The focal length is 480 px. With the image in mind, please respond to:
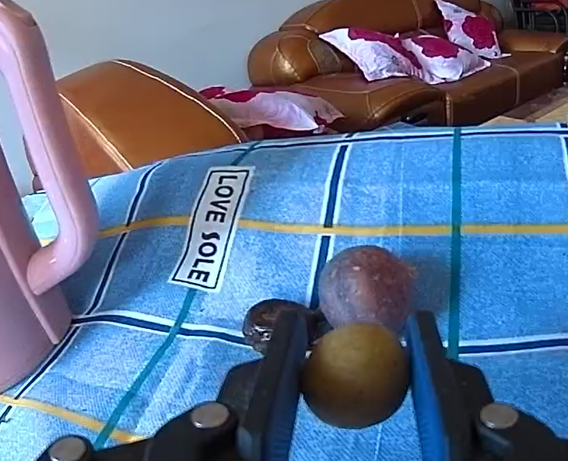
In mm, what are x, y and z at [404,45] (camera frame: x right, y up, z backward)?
(611, 964, -2286)

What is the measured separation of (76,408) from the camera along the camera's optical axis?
0.224 meters

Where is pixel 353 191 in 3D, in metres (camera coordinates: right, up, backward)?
(0.045, 0.025, -0.305)

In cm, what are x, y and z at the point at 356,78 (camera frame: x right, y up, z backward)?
(32.3, 69.4, -208.5)

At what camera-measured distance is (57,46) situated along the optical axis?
1.852 m

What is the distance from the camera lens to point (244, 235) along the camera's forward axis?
307 millimetres

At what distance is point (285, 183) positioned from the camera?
12.67 inches

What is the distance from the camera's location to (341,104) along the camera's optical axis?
1863 millimetres

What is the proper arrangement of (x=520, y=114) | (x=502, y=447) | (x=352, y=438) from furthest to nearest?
(x=520, y=114) → (x=352, y=438) → (x=502, y=447)

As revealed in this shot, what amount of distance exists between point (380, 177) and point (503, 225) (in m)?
0.087

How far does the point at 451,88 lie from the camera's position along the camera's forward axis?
208.1 centimetres

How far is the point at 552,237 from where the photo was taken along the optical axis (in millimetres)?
250

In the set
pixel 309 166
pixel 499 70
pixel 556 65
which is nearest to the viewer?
pixel 309 166

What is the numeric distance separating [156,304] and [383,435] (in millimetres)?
163

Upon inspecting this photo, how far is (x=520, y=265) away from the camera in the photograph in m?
0.249

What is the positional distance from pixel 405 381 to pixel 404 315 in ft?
0.406

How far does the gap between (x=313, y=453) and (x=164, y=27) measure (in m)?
2.299

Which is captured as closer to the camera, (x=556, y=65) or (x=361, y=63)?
(x=361, y=63)

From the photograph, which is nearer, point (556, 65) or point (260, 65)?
point (260, 65)

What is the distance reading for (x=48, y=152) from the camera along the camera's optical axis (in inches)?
9.03

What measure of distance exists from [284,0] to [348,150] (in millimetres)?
2453

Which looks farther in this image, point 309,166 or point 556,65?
point 556,65

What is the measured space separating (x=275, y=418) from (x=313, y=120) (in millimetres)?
1306
